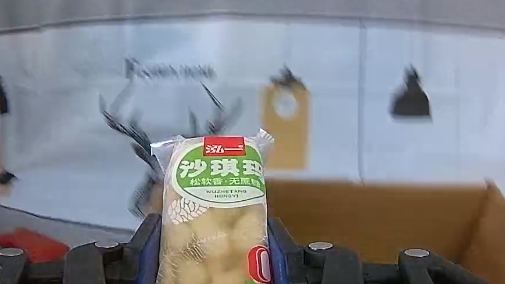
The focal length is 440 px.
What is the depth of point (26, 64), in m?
0.585
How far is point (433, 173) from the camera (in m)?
0.511
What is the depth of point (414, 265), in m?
0.083
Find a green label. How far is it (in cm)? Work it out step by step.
Position in the image: (213, 181)
Edges: (173, 175), (262, 175)
Apparent size = 262 - 173 = 89 px
Physical size ≈ 2.9 cm
Distance from the camera = focal length · physical size / apparent size = 440 · 2.9 / 89 = 14.3 cm
